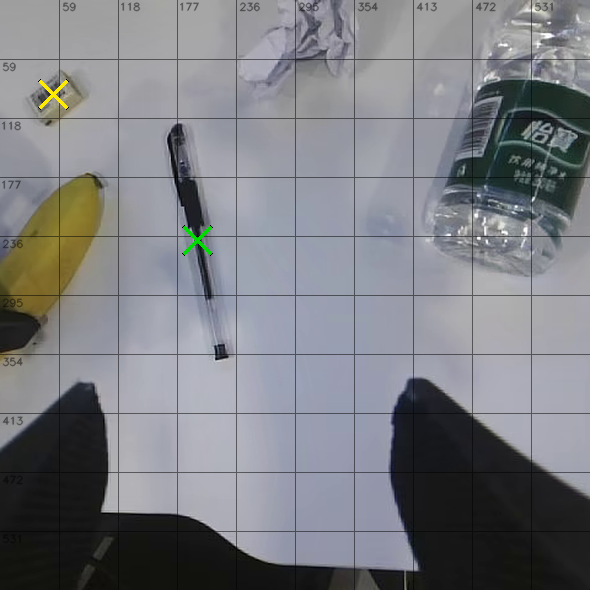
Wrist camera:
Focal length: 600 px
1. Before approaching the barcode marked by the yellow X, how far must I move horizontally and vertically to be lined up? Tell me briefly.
Translate 12.2 centimetres to the left and 1.3 centimetres up.
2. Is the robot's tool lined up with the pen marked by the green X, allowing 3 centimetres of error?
No.
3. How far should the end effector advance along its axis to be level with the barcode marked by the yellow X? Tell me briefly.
Approx. 32.4 centimetres.
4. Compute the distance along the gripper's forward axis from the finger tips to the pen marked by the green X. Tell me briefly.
Something like 25.0 centimetres.
